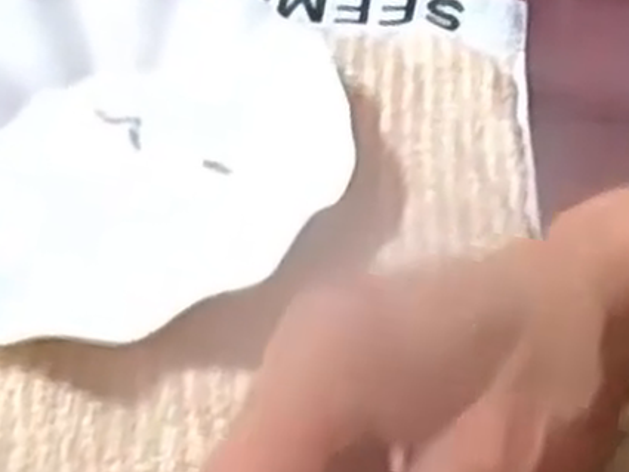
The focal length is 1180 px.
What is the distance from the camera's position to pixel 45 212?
458mm

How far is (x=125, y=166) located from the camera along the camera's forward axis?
473 millimetres

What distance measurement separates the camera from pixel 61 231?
1.478 ft

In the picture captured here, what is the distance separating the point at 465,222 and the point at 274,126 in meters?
0.09

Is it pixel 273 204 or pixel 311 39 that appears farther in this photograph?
pixel 311 39

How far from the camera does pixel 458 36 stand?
0.51m

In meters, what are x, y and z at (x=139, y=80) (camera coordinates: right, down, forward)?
(-0.073, -0.065, 0.497)

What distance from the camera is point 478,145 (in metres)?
0.47

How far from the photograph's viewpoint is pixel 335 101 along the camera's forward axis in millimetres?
465

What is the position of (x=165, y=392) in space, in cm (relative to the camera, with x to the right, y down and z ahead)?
(-4.9, 5.2, 40.5)

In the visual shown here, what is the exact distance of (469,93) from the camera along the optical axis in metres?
0.48

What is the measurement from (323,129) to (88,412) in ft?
0.45

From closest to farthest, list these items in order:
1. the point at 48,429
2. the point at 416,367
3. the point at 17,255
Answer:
the point at 416,367 → the point at 48,429 → the point at 17,255

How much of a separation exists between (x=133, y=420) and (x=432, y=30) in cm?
21.7

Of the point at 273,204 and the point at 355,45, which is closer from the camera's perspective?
the point at 273,204

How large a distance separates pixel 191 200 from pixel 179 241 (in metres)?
0.02

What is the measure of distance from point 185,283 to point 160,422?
48mm

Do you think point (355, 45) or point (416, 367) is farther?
point (355, 45)

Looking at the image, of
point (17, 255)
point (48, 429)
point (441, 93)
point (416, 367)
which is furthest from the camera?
point (441, 93)

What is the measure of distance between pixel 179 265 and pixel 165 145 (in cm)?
7.0

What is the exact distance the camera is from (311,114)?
0.46 metres

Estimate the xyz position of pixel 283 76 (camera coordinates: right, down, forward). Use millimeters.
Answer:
(-13, -65, 480)

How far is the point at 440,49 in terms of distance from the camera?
50.1cm
